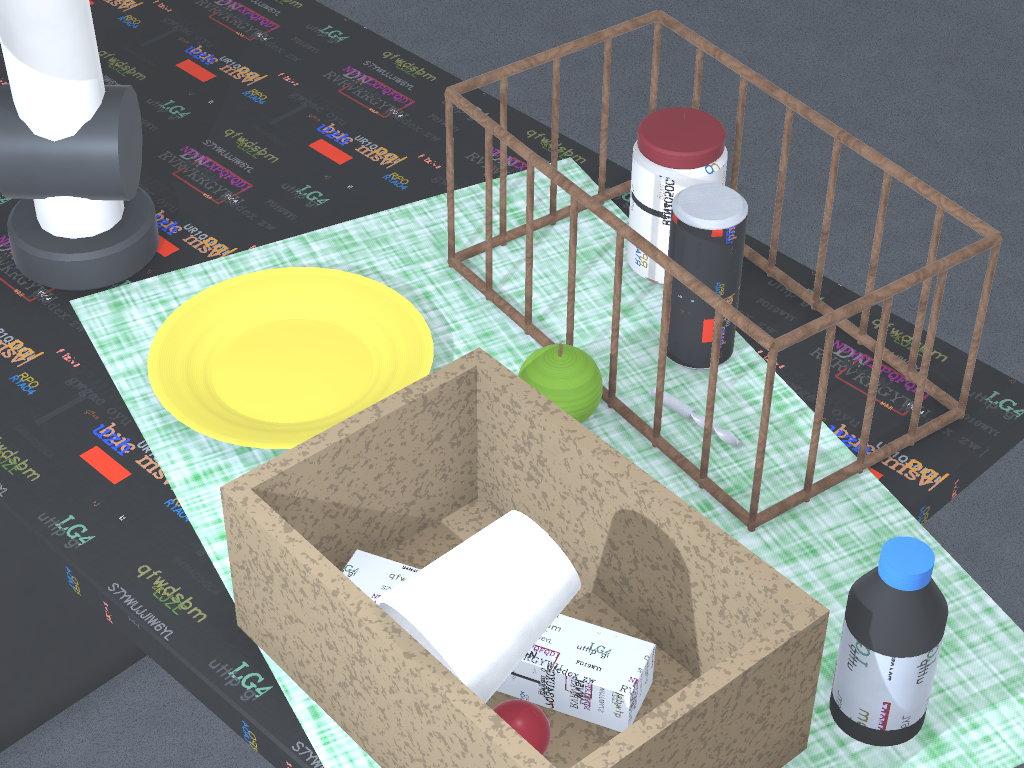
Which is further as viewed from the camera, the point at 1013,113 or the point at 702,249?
the point at 1013,113

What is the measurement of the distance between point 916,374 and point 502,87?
0.369 m

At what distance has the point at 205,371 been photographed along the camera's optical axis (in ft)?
4.542

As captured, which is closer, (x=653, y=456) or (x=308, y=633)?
(x=308, y=633)

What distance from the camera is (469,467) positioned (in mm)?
1265

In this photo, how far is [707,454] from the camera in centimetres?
128.2

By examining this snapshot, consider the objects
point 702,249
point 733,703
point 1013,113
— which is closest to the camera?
point 733,703

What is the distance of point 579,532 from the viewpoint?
1.205m

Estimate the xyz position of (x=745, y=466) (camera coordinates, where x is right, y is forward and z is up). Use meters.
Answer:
(0.161, 1.320, -0.057)

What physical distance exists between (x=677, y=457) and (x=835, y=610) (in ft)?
0.532

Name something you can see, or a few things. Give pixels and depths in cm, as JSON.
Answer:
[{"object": "plate", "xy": [286, 354], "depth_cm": 140.2}, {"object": "bottle", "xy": [889, 646], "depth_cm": 108.0}]

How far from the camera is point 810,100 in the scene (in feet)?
11.280

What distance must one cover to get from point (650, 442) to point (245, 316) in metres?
0.323

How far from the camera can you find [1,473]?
1.311 metres

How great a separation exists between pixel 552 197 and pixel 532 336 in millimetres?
150

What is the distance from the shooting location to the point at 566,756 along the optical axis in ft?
3.691

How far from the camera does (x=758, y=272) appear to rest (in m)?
1.489

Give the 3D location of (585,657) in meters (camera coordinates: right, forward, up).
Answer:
(0.044, 1.136, -0.162)
